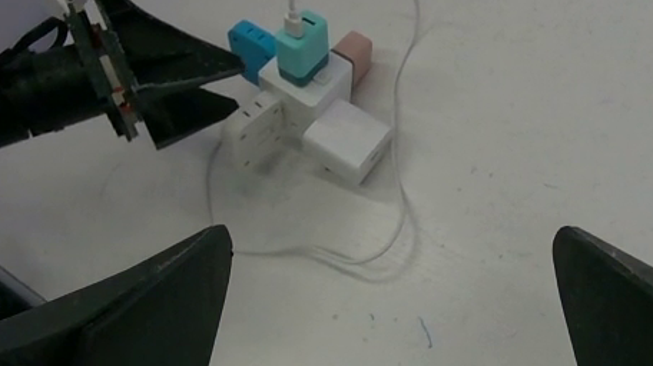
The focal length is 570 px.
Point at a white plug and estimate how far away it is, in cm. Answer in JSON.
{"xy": [252, 130], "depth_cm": 44.5}
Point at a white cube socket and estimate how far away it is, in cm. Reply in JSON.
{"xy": [345, 140], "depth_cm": 45.5}
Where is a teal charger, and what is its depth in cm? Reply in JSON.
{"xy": [301, 56], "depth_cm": 42.6}
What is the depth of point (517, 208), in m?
0.428
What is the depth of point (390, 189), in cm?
47.4
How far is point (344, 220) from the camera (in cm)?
47.6
